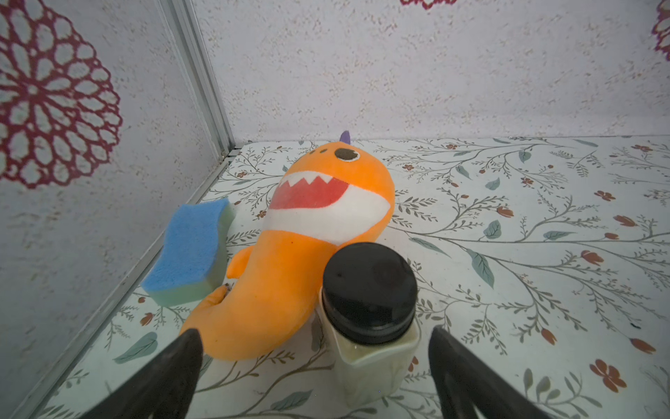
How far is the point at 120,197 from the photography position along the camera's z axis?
29.6cm

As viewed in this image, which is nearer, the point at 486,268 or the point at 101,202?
the point at 486,268

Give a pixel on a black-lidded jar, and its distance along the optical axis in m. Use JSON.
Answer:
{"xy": [370, 289], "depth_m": 0.110}

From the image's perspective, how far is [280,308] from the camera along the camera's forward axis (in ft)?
0.54

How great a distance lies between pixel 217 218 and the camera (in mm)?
270

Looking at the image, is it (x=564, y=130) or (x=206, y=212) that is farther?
(x=564, y=130)

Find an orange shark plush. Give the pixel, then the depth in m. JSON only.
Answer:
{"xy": [308, 231], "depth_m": 0.175}

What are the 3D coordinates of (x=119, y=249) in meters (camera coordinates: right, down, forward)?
(-0.248, 0.050, 0.293)

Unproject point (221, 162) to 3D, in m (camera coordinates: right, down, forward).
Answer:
(-0.196, -0.084, 0.476)

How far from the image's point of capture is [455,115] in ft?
1.32

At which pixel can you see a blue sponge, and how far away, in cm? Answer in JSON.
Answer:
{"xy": [193, 253], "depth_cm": 23.4}

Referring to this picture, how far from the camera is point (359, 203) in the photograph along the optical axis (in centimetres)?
18.0

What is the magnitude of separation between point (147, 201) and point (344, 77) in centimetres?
35.4

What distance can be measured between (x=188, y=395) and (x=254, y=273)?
0.09m

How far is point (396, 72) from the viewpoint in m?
0.38

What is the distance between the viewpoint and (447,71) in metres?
0.37

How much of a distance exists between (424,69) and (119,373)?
49.9 cm

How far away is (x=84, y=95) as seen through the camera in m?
0.26

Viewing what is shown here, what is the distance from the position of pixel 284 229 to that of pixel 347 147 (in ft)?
0.30

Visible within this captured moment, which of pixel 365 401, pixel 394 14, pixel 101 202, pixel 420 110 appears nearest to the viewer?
pixel 365 401
